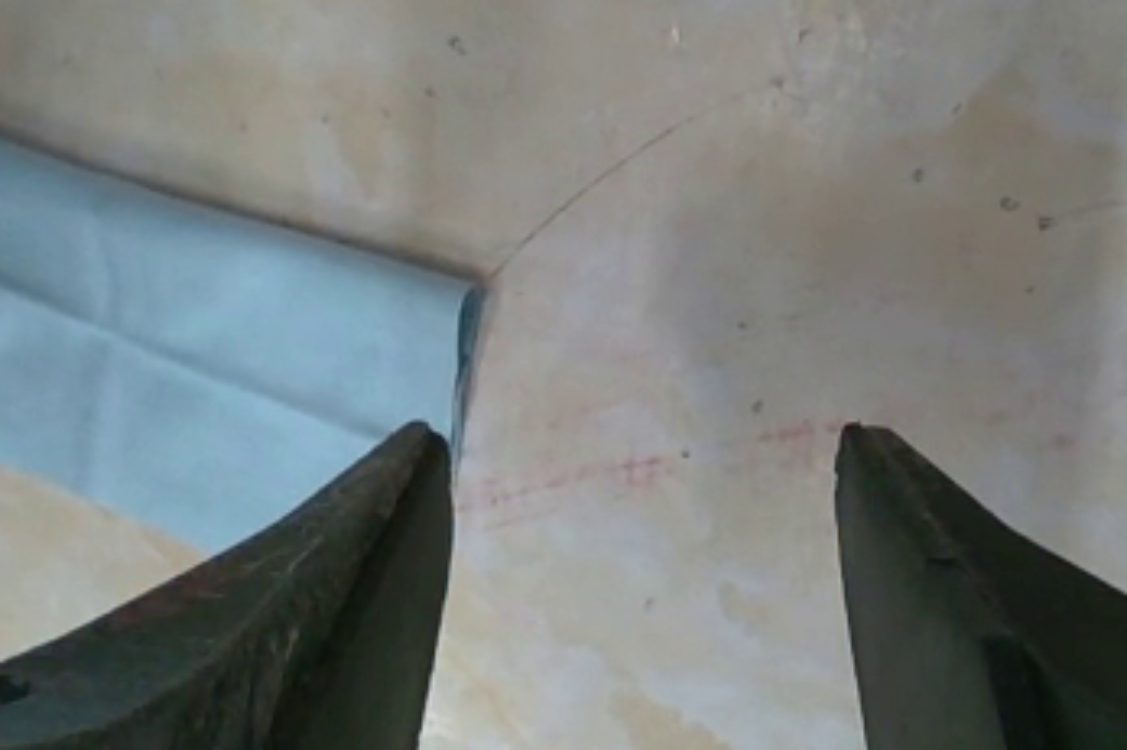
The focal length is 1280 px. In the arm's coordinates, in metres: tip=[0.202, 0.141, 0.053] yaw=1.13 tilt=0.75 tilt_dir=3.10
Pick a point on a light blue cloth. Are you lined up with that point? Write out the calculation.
Light blue cloth: at (186, 362)
Spot straight below the gripper: (756, 355)
Gap right in the image: about -0.104 m
Gap up in the image: about -0.011 m
Image right, in the arm's axes = (cos(yaw), sin(yaw)) = (cos(1.13), sin(1.13)) = (0.427, 0.904)
Image up, in the arm's axes = (-sin(yaw), cos(yaw)) = (-0.904, 0.427)
Move = gap right * image right + gap up * image up = -0.104 * (0.427, 0.904) + (-0.011) * (-0.904, 0.427) = (-0.034, -0.099) m
Target = tip + move = (0.202, 0.141) + (-0.034, -0.099) = (0.168, 0.042) m
Distance to move = sqrt((-0.034)^2 + (-0.099)^2) = 0.105 m
Lined up (within 0.02 m)? 0.105 >= 0.02, so no
